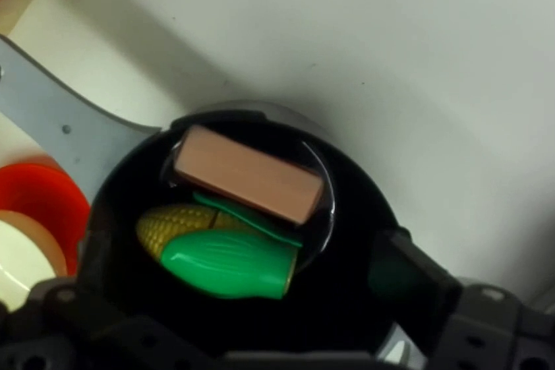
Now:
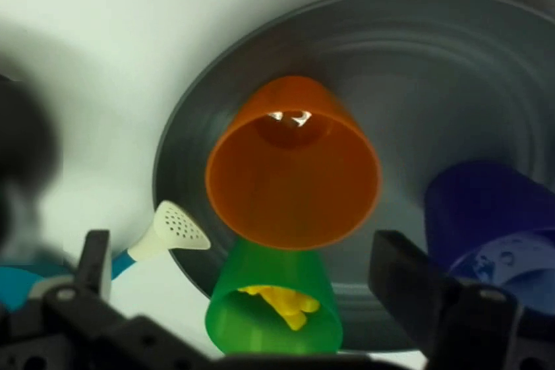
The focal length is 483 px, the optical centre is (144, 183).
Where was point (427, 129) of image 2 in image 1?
out of view
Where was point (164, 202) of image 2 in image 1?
out of view
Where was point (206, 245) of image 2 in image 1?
out of view
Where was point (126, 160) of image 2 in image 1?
hidden
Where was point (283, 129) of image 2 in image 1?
out of view
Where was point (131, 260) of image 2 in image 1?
out of view
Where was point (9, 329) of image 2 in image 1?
on the gripper
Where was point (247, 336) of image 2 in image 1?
out of view
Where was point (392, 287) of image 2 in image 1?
on the gripper
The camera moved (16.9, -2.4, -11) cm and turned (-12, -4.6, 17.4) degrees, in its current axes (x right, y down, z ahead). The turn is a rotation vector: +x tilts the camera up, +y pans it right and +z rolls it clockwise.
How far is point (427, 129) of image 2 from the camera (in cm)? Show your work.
In image 1: out of view, so can't triangulate
Estimated depth ≈ 27.8 cm
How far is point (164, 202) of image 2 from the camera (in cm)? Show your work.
In image 1: out of view, so can't triangulate
Estimated depth ≈ 31.0 cm
